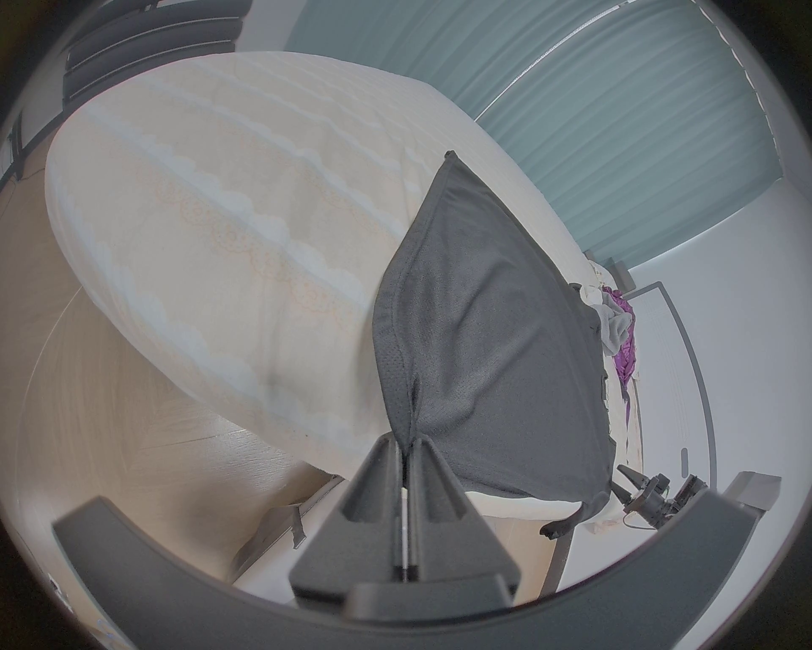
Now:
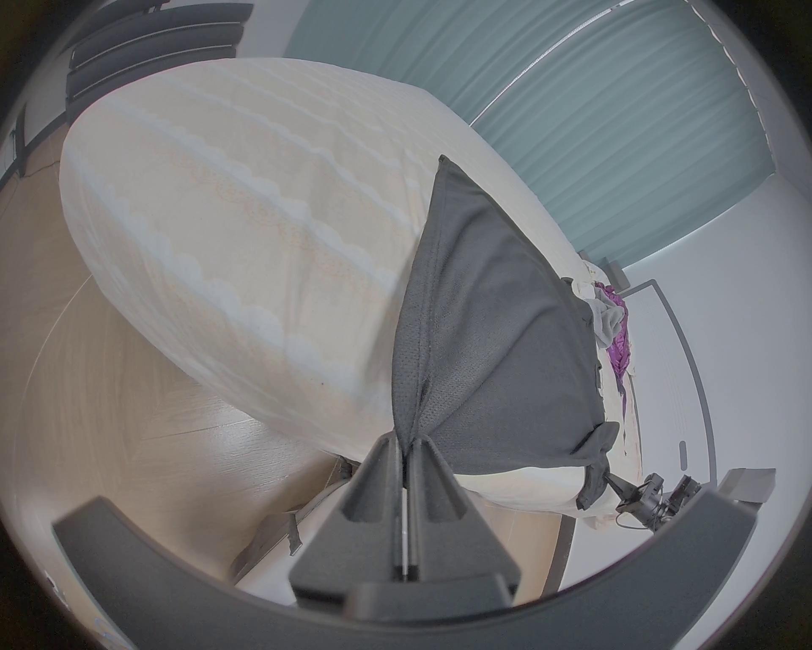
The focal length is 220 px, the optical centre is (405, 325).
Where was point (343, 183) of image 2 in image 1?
[331, 191]
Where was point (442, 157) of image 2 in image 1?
[449, 153]
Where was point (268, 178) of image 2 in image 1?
[240, 191]
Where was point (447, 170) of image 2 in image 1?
[451, 168]
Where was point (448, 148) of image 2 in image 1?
[452, 145]
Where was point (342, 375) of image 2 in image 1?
[327, 428]
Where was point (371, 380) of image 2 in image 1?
[360, 431]
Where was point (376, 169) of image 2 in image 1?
[370, 172]
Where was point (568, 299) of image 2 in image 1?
[575, 307]
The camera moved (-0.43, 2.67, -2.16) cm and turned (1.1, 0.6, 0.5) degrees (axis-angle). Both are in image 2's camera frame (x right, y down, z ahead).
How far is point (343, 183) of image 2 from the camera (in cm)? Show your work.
In image 1: (331, 191)
Lens distortion: too large to triangulate
Depth by eye ~ 16.9 cm
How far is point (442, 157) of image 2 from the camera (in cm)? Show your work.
In image 1: (449, 153)
Lens distortion: too large to triangulate
Depth by eye ~ 31.4 cm
